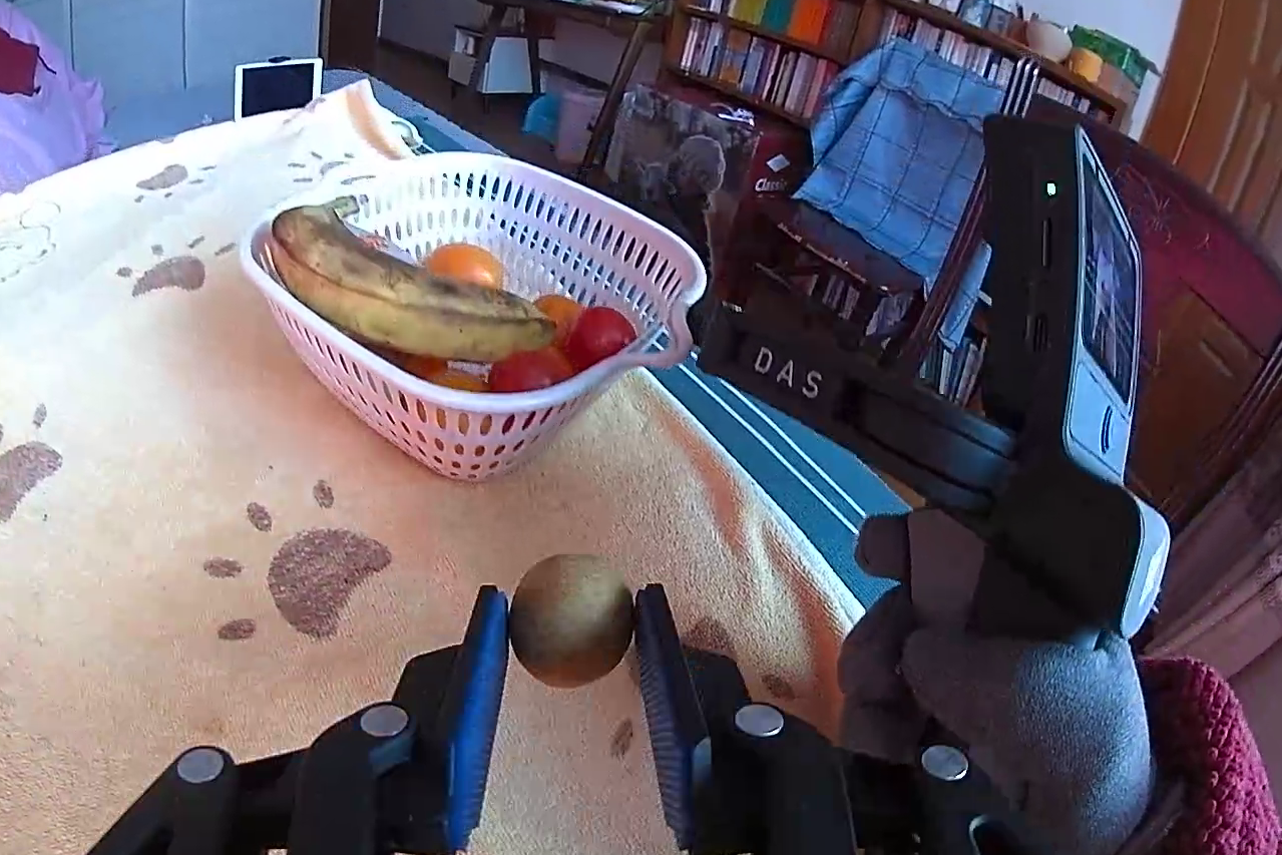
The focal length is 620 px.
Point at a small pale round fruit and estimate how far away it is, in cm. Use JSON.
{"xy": [573, 600], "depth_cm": 12.0}
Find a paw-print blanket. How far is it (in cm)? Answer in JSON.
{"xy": [83, 533], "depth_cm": 18.3}
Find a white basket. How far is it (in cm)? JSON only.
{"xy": [556, 235], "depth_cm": 30.4}
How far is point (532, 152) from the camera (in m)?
2.621
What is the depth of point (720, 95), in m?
1.941
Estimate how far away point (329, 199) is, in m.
0.249
